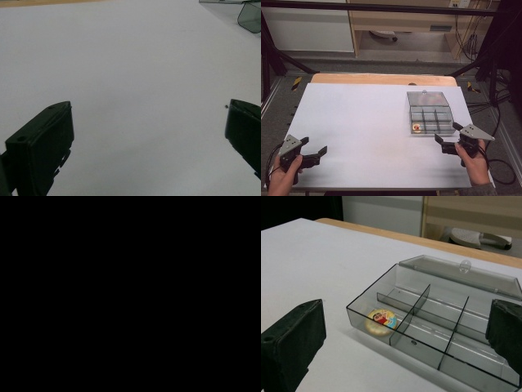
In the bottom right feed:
how far away is the spot at (370,238) from the spot at (382,318)
a. 12 in
b. 23 in
Answer: a.
Guess how far the box at pixel (437,319) is from the lens.
a. 6 in
b. 9 in
Answer: b.
From this vantage point, how far off is the spot at (382,318)?
a. 6 in
b. 10 in
Answer: b.
